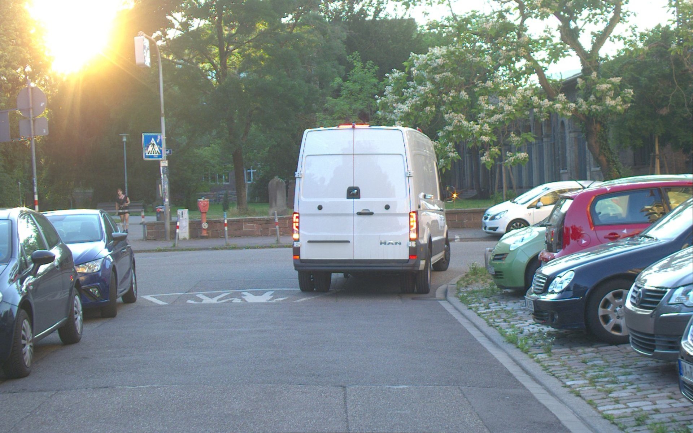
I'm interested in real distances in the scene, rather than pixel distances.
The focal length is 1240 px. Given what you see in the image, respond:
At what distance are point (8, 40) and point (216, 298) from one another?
26.7 metres

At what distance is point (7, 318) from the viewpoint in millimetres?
10231

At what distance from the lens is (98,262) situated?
15520 mm

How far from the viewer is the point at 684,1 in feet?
124

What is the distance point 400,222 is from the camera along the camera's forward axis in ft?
59.4

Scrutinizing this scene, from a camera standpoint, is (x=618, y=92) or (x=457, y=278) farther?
(x=618, y=92)

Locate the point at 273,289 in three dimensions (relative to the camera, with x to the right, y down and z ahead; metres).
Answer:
(-1.16, 1.26, 20.21)

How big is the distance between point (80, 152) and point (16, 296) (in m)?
70.7

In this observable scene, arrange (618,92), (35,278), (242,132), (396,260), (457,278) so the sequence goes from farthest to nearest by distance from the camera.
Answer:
(242,132)
(618,92)
(457,278)
(396,260)
(35,278)

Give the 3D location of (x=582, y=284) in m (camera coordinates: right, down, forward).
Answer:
(2.31, 0.70, 12.01)

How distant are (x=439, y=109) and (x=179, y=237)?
9.23 m

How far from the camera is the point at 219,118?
179 ft

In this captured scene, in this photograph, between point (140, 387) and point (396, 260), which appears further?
point (396, 260)

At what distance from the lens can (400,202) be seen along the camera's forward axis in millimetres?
18119

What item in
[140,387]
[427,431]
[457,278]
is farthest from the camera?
[457,278]

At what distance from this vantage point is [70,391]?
1009 cm

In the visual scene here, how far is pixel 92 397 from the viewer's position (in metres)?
9.71

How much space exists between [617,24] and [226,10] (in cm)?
1947

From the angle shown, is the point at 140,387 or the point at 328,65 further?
the point at 328,65

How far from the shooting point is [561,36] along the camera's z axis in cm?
3603

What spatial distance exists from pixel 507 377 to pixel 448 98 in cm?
2779

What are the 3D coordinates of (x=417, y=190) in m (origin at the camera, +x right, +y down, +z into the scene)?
(1.07, -0.32, 18.11)

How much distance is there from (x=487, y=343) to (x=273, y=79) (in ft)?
135
